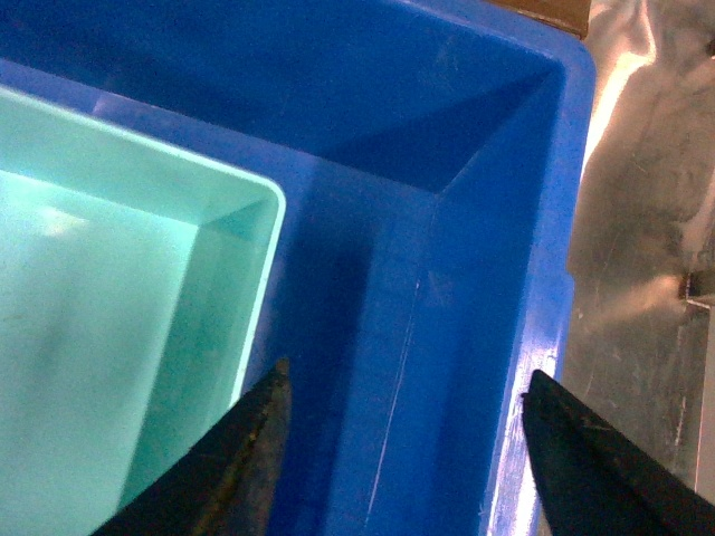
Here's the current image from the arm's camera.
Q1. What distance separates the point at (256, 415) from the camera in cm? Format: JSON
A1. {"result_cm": 8.0}

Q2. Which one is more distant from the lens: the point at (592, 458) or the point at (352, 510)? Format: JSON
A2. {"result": "point at (352, 510)"}

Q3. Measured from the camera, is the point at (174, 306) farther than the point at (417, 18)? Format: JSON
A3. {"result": true}

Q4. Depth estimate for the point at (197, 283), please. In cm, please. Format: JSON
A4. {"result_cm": 28.4}

